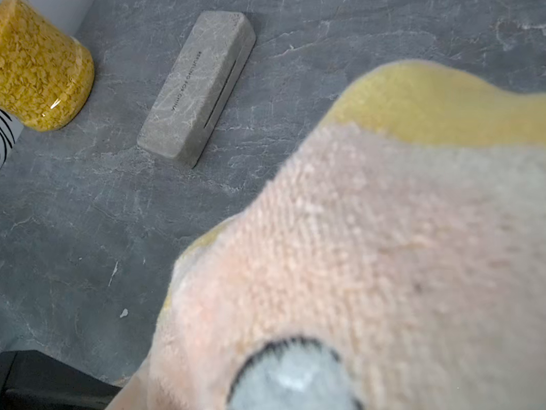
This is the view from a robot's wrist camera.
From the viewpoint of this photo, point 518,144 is 6.5 cm away.
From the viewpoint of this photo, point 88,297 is 36.7 cm away.
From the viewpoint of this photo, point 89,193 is 41.7 cm away.
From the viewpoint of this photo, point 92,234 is 39.4 cm away.
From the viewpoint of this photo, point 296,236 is 6.2 cm away.
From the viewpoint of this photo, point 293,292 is 6.0 cm away.
